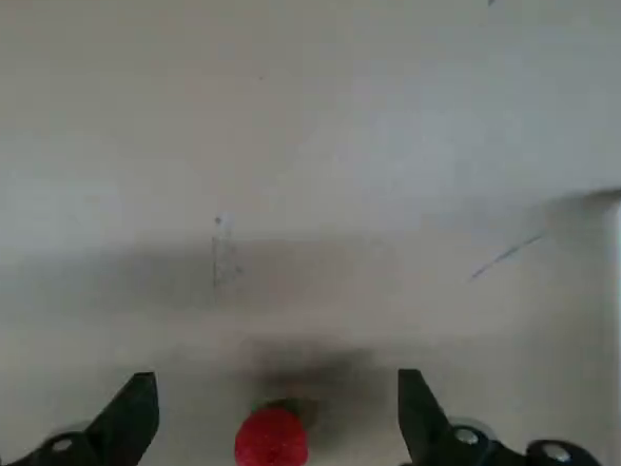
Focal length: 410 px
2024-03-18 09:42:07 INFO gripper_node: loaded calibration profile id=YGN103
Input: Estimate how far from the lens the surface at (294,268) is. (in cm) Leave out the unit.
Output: 18.3
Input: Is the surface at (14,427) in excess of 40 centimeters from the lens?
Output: no
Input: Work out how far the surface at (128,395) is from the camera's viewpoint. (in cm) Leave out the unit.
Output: 12.1
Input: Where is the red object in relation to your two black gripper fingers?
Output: The red object is between the two black gripper fingers.
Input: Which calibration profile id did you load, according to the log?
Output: The calibration profile id I loaded is YGN103.
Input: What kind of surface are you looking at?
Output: I am looking at a plain whitish surface with a few small marks on it.
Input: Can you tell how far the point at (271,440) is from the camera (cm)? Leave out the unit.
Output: 16.6
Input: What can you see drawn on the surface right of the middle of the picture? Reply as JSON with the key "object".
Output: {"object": "thin bluish line"}
